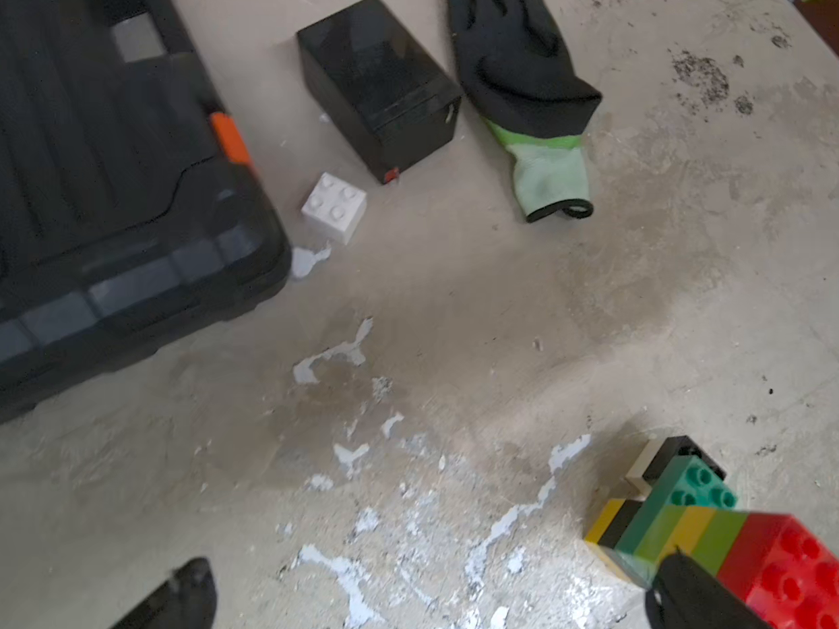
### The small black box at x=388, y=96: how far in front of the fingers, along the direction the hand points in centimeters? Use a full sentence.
The remaining forward travel before the fingers are even with the small black box at x=388, y=96 is 26.7 cm.

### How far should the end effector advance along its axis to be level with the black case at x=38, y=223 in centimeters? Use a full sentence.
Along where the gripper points, the separation between its tips and the black case at x=38, y=223 is 14.8 cm.

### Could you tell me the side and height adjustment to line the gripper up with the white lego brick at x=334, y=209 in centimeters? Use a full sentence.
Aiming the tool tip at the white lego brick at x=334, y=209 without moving forward requires 7.2 cm to the left and 1.8 cm up.

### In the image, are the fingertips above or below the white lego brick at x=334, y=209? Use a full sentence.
The fingertips appear below the white lego brick at x=334, y=209 in the image.

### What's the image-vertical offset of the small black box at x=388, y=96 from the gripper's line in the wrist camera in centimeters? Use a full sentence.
Looking through the wrist camera, the vertical separation between the gripper's forward line and the small black box at x=388, y=96 is 8.0 cm up.

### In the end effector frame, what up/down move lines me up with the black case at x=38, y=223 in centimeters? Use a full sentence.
From the hand camera's perspective, the black case at x=38, y=223 is offset from the gripper centerline by 3.3 cm up.

